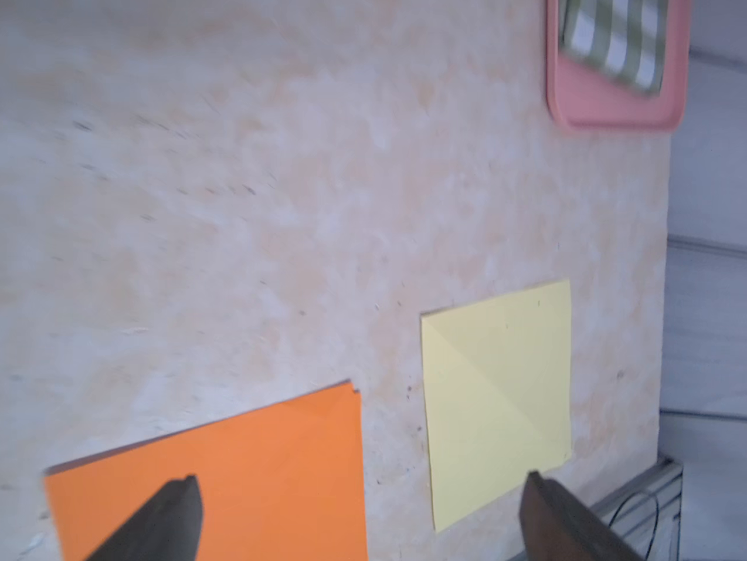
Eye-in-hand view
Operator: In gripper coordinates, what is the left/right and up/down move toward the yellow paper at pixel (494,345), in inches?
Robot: right: 5.3 / down: 5.4
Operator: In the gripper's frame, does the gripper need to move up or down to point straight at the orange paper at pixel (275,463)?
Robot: down
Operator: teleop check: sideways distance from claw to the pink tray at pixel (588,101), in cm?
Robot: right: 23.0
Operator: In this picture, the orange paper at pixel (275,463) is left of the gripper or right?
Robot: left
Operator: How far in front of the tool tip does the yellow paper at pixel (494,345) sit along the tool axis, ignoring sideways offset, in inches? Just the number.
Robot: 9.1
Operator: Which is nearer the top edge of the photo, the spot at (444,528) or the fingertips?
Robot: the fingertips
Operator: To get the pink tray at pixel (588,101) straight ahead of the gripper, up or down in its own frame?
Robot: up
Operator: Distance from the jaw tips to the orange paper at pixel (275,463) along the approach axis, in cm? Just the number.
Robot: 12.6
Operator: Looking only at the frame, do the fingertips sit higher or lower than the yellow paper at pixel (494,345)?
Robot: lower
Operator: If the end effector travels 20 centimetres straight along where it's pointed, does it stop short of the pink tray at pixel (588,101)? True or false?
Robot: true
